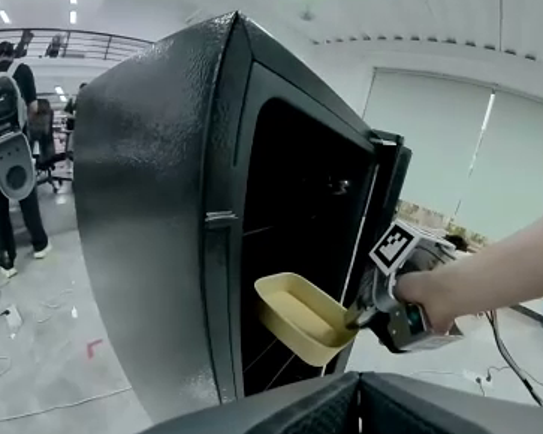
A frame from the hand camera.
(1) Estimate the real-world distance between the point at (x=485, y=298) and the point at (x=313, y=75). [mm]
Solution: That's roughly 258 mm.
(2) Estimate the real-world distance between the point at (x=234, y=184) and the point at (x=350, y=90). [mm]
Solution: That's roughly 3772 mm.
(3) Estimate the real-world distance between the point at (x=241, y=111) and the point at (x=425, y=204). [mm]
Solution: That's roughly 3189 mm.
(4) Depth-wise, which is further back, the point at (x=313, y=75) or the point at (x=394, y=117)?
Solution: The point at (x=394, y=117), I'd say.
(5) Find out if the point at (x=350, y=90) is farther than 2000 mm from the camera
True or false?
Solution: true
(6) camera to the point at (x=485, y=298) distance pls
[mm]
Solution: Looks like 144 mm.
